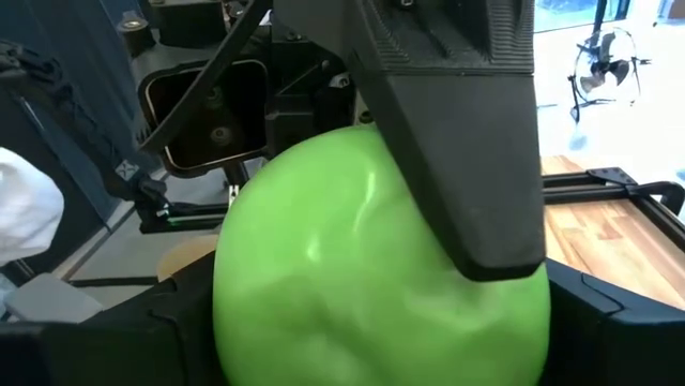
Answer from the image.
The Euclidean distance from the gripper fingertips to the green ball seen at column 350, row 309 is 0.048 metres.
